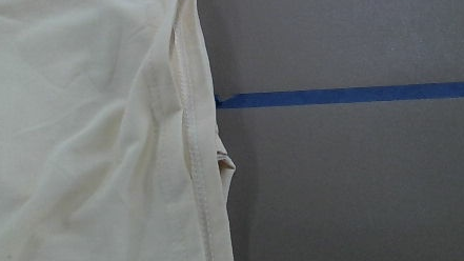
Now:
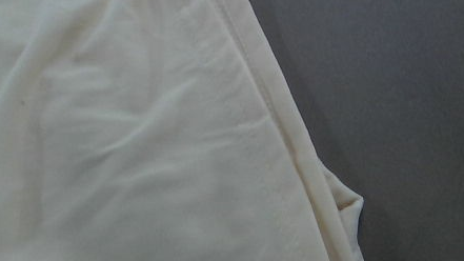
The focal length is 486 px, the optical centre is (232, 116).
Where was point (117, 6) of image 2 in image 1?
[113, 182]
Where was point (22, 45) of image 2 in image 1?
[22, 194]
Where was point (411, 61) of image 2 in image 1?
out of view
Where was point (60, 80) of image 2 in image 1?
[47, 242]
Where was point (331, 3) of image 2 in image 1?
[301, 242]
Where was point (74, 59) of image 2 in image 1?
[63, 225]
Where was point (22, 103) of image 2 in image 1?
[9, 253]
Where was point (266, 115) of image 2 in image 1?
out of view
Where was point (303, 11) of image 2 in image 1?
[275, 240]
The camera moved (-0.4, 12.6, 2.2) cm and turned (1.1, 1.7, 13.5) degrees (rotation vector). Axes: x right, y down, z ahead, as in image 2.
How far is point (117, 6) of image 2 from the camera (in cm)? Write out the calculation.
In image 1: (113, 182)
Lens distortion: small
With the camera's turn undone = (113, 182) rotated by (-1.1, -1.7, -13.5) degrees = (117, 220)
Disparity in y = 220 - 6 = 214 px
Pixels from centre = 220 - 116 = 104 px
Depth = (focal length * move down - pixels from centre * move ahead) / disparity = (486 * 12.6 - 104 * 2.2) / 214 = (6123.6 - 228.8) / 214 = 5894.8 / 214 = 27.5 cm
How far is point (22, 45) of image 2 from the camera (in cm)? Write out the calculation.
In image 1: (22, 194)
Lens distortion: small
With the camera's turn undone = (22, 194) rotated by (-1.1, -1.7, -13.5) degrees = (30, 254)
Disparity in y = 254 - 45 = 209 px
Pixels from centre = 254 - 116 = 138 px
Depth = (focal length * move down - pixels from centre * move ahead) / disparity = (486 * 12.6 - 138 * 2.2) / 209 = (6123.6 - 303.6) / 209 = 5820 / 209 = 27.8 cm
